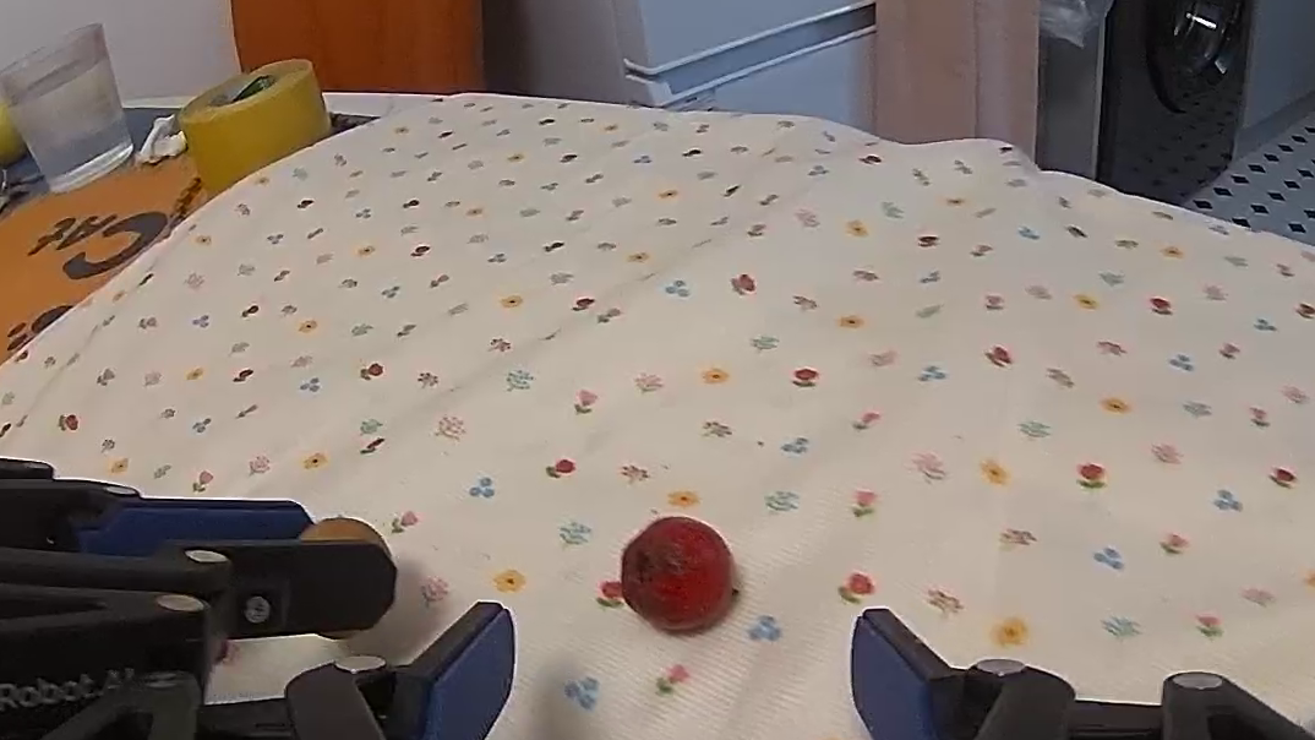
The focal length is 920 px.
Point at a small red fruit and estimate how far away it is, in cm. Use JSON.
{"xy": [677, 571], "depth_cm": 18.6}
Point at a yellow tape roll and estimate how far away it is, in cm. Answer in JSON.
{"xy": [269, 113], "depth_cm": 40.9}
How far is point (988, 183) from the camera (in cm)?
32.8
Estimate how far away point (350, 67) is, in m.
1.018
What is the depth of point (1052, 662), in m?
0.173
